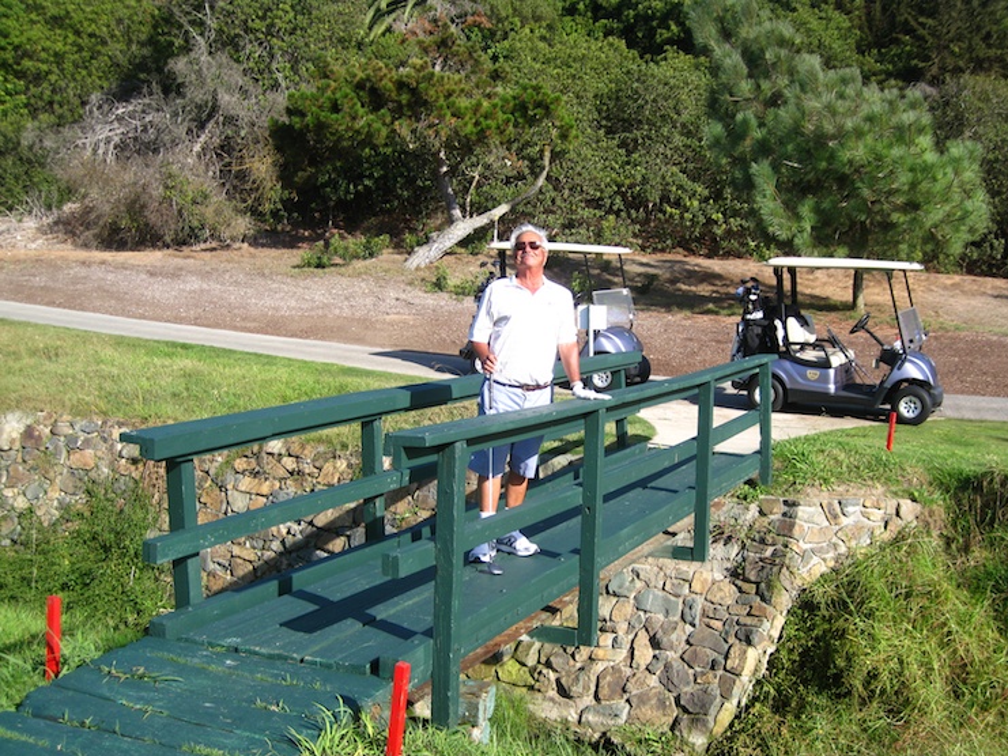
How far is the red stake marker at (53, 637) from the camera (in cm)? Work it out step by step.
Opposite edges: (53, 594), (53, 679)
Actual size across the view ≈ 36.0 cm
Apparent size = 679 − 594 = 85 px
Focal length ≈ 1170 px
Distance = focal length × actual size / apparent size = 1170 × 36.0 / 85 = 495.5 cm
